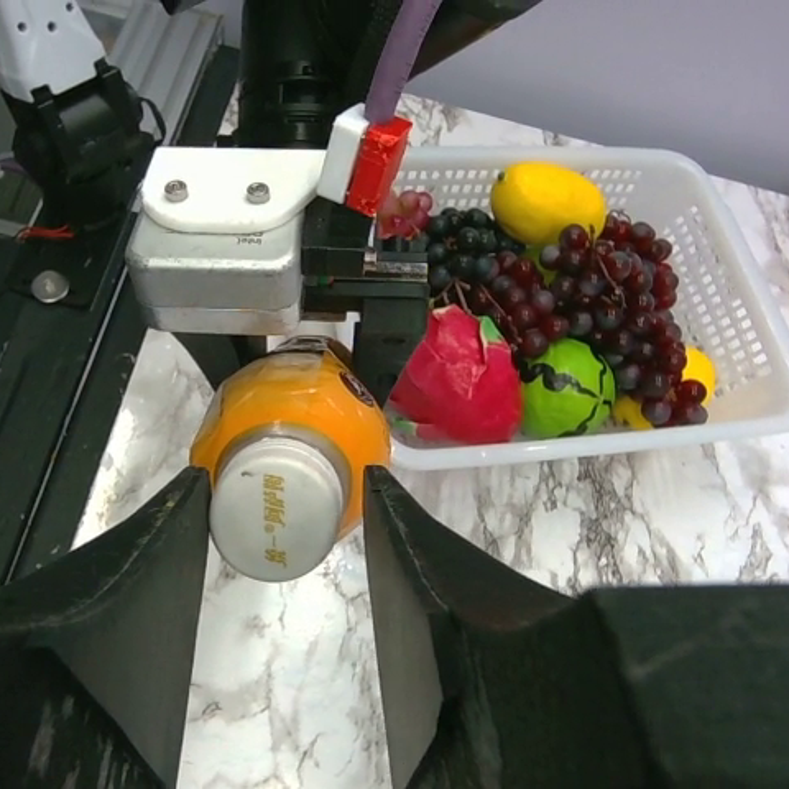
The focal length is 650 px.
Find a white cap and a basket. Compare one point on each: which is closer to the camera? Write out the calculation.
White cap: pixel (276, 510), depth ~ 15.1 cm
Basket: pixel (725, 311), depth ~ 52.6 cm
Depths: 15.1 < 52.6
Answer: white cap
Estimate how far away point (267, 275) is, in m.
0.149
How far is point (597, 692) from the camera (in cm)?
3.2
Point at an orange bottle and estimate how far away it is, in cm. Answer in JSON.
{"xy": [291, 434], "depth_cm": 16.4}
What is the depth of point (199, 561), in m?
0.130
